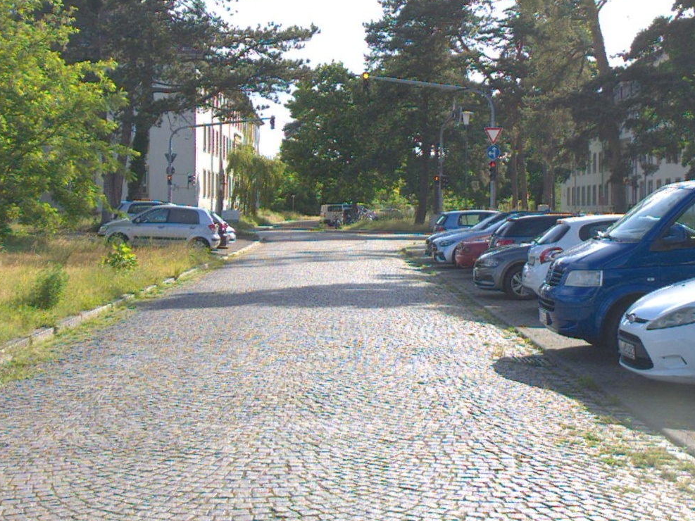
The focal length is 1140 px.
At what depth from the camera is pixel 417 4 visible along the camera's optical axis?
254 feet

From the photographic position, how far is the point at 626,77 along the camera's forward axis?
1415 inches

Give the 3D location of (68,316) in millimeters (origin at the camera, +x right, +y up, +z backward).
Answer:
(-3794, -724, -15579)

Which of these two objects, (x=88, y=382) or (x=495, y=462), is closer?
(x=495, y=462)

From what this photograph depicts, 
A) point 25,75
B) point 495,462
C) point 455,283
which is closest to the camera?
point 495,462

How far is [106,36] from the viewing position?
51.4 metres

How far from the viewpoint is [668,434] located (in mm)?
8478

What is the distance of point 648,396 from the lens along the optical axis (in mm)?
9998

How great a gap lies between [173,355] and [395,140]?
64676 millimetres

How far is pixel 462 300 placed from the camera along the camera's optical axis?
20077 millimetres

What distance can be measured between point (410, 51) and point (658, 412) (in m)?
69.7

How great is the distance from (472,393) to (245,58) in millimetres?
47311

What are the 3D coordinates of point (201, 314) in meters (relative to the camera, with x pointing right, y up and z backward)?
(-2.10, -0.74, -16.37)

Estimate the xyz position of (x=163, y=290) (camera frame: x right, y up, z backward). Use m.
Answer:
(-3.47, -0.53, -21.52)

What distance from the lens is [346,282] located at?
76.8 feet

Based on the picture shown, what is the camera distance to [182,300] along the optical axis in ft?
61.9

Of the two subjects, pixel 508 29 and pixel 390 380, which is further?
pixel 508 29

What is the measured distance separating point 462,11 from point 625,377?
6487 centimetres

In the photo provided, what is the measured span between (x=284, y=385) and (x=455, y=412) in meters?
1.61

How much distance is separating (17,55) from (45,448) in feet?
92.5

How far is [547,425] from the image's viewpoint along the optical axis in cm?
853

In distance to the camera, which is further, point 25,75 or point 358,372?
point 25,75

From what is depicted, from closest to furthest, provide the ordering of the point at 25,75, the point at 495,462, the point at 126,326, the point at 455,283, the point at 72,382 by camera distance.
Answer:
1. the point at 495,462
2. the point at 72,382
3. the point at 126,326
4. the point at 455,283
5. the point at 25,75
